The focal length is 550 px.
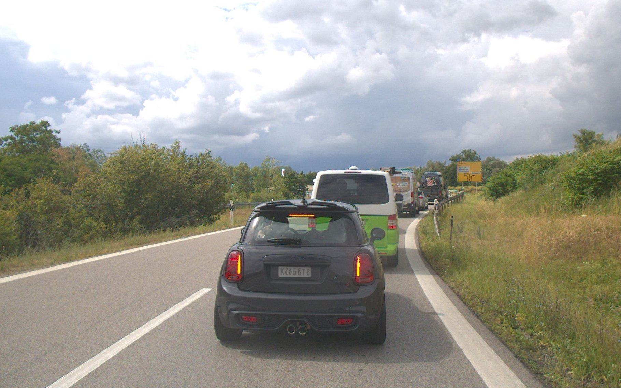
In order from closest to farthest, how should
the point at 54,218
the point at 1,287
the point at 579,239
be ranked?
1. the point at 1,287
2. the point at 579,239
3. the point at 54,218

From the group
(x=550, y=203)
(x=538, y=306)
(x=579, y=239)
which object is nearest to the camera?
(x=538, y=306)

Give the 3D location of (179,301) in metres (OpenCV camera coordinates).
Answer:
(-1.84, 1.43, 7.76)

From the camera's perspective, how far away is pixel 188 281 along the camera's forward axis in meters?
9.48

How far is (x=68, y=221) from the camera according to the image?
21643 millimetres

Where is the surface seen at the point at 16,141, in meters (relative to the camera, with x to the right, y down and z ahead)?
(-37.33, -6.33, 70.68)

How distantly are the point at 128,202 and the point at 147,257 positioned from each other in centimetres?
1621

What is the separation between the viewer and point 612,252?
11435 mm

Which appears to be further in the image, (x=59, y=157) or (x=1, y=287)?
(x=59, y=157)

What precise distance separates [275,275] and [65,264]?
7.80m

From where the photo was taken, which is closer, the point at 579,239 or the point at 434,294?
the point at 434,294

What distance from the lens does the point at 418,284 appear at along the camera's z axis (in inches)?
364

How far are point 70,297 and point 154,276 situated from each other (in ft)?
6.42

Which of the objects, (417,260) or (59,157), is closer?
(417,260)

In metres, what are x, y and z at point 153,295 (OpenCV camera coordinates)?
(-2.31, 1.41, 8.15)

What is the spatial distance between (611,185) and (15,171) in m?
59.1

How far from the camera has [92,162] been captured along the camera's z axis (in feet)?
233

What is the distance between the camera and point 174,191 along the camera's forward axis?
29.4 m

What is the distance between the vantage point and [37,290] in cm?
856

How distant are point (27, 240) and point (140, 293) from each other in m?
14.5

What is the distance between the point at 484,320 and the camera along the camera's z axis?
21.9 ft

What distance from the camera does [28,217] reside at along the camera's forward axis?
21.1 m

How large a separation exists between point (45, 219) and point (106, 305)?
15.7 meters
